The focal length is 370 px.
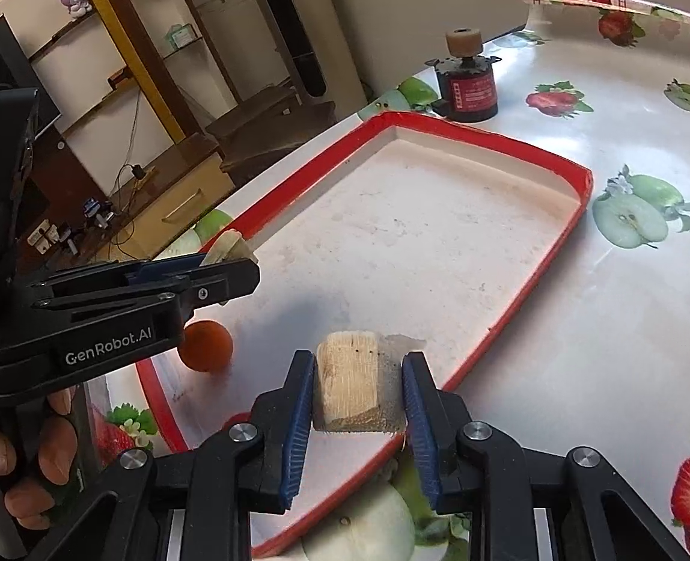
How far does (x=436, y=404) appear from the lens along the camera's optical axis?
0.284 ft

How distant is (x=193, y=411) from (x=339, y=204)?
19.5 cm

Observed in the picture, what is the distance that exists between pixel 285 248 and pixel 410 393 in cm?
20.7

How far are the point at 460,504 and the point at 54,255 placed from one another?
219.0 centimetres

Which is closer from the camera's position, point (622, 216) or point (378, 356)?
point (378, 356)

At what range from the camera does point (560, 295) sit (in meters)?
0.188

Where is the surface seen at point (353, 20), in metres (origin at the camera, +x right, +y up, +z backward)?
(0.038, 1.444, -1.697)

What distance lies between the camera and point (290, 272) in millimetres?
268

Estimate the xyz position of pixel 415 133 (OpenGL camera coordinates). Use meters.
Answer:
(0.063, 0.133, -0.313)

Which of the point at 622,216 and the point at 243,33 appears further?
the point at 243,33

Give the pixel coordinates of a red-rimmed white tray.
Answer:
(527,273)

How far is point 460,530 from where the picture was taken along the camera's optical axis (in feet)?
0.439

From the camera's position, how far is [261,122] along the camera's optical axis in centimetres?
128.4

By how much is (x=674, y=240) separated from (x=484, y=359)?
0.527 feet

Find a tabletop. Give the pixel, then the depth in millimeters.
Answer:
(617, 285), 176 millimeters

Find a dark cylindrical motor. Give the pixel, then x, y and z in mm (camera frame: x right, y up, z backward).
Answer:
[467,93], at (114, 174, -301)

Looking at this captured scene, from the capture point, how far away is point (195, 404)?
22.1cm

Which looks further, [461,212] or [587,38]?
[587,38]

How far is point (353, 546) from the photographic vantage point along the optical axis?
0.144 meters

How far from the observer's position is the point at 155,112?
1.658 meters
